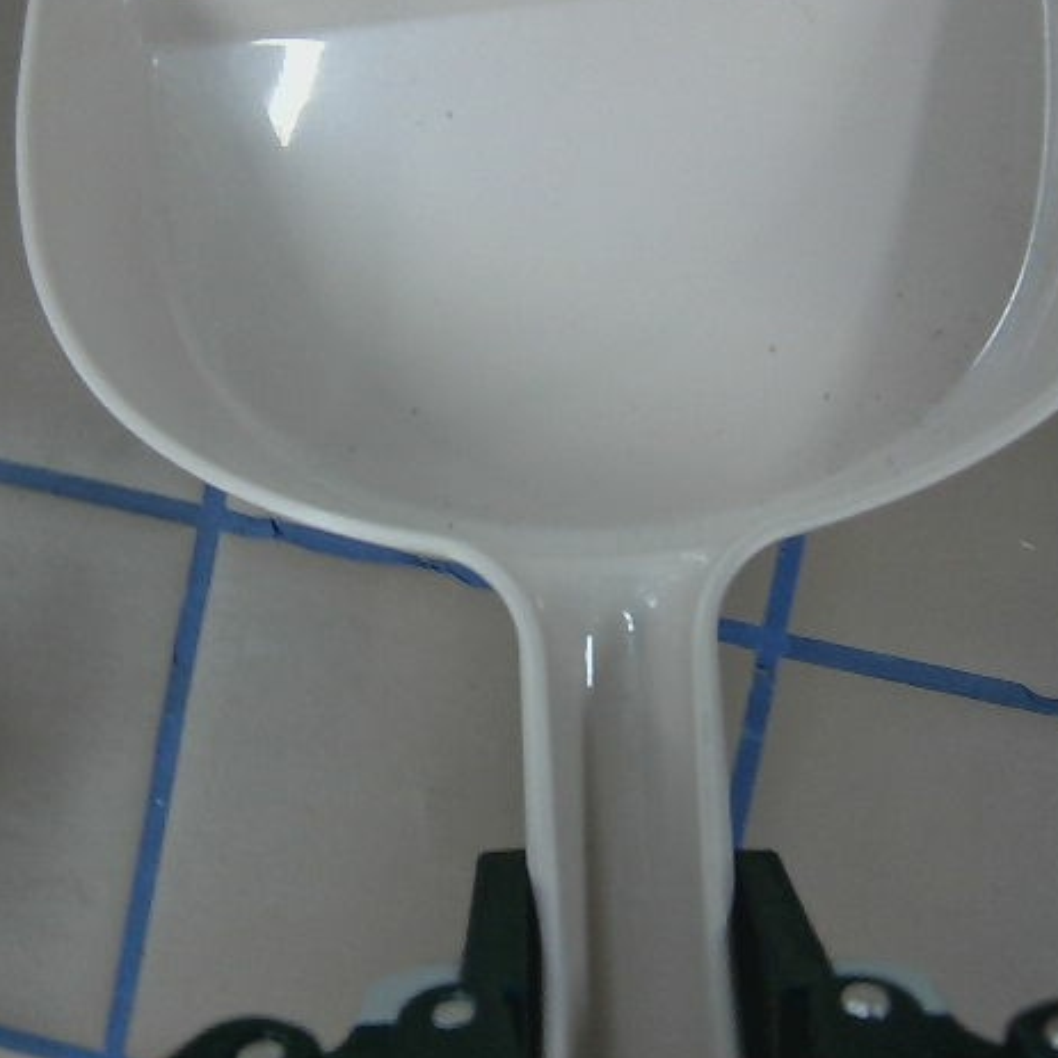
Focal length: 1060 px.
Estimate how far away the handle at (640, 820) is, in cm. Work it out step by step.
Actual size ~ 2.8 cm
Edges: (530, 823), (728, 818)
Apparent size = sqrt((728 - 530)**2 + (823 - 818)**2) = 198 px
Distance = focal length * actual size / apparent size = 1060 * 2.8 / 198 = 15.0 cm
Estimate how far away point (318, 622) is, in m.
0.437
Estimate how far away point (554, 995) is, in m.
0.139
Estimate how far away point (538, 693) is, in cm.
15.7
